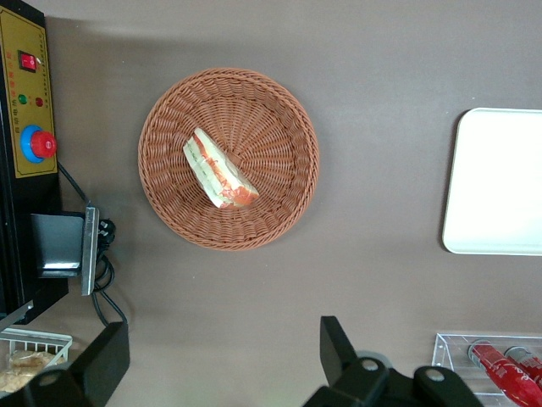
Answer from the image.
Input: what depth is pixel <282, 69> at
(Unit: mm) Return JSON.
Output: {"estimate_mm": 551}
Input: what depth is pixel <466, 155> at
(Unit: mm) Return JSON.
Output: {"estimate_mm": 580}
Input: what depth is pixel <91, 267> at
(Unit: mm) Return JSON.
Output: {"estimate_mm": 529}
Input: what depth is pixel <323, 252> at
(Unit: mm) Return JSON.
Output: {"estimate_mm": 616}
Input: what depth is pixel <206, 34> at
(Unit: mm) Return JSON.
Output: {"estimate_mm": 540}
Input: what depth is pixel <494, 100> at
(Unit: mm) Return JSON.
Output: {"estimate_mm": 565}
